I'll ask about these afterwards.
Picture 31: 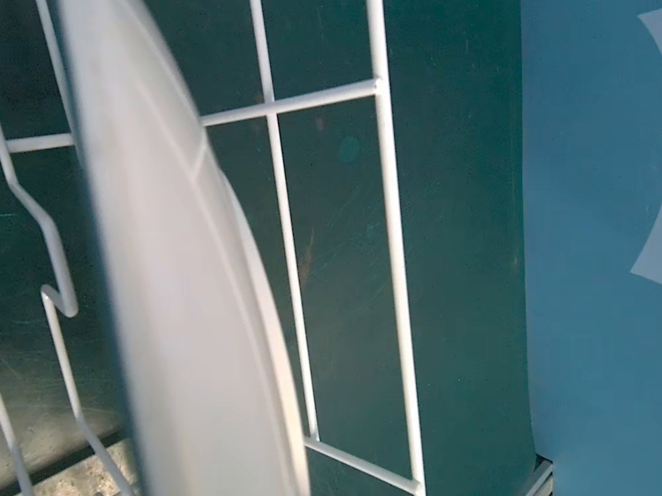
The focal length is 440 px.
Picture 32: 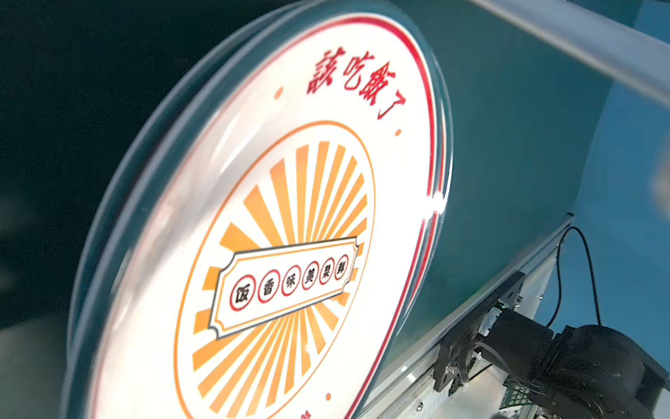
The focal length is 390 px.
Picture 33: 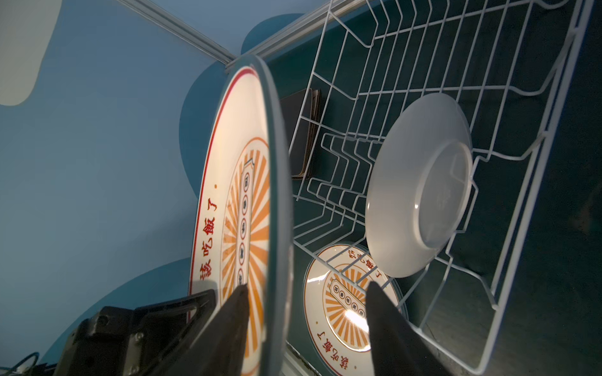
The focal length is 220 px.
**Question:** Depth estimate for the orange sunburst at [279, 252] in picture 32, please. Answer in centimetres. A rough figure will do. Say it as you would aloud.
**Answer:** fifteen centimetres

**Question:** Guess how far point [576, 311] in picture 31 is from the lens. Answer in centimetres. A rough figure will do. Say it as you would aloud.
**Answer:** fifty centimetres

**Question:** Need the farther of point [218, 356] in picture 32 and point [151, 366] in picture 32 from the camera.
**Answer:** point [218, 356] in picture 32

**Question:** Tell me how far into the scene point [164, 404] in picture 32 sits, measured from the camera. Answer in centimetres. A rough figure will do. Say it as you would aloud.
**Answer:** twelve centimetres

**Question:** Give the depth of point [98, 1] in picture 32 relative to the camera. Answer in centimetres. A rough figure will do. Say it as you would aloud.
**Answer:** nine centimetres

